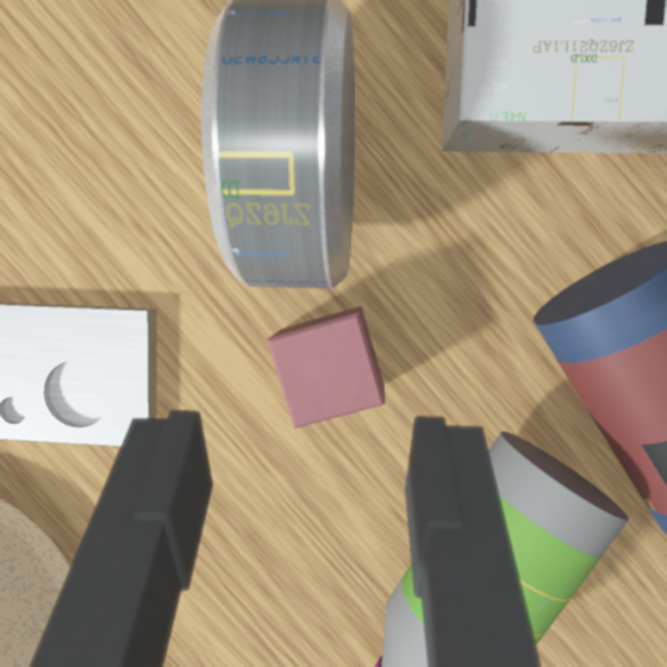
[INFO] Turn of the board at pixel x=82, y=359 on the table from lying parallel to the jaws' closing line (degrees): 1
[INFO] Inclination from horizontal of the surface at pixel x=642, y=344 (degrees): 18
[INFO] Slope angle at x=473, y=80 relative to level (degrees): 0
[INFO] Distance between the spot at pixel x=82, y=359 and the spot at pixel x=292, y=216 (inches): 5
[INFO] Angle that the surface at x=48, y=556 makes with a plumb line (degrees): 67
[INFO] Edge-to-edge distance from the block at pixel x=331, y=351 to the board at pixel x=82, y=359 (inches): 2
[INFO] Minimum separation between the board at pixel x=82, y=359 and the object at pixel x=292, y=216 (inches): 2
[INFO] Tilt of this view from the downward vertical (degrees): 9
